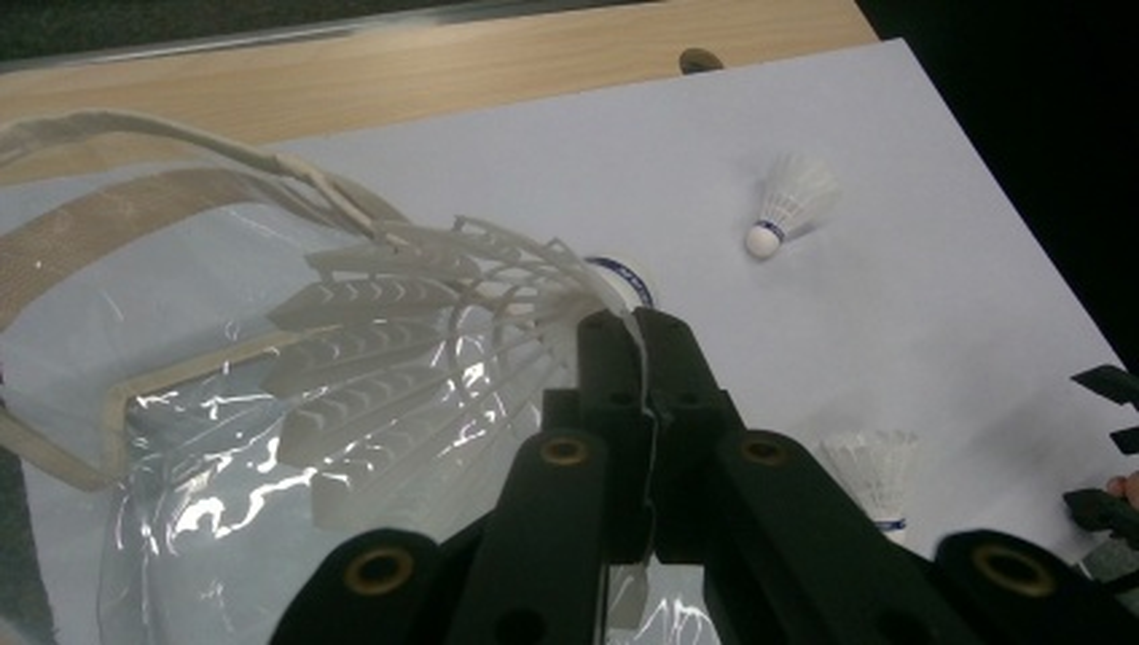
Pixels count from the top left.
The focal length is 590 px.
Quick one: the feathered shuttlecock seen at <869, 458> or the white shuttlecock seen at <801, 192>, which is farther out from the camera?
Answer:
white shuttlecock
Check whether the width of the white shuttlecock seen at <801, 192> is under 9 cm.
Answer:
Yes.
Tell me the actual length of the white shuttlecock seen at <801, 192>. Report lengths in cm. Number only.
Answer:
8.2
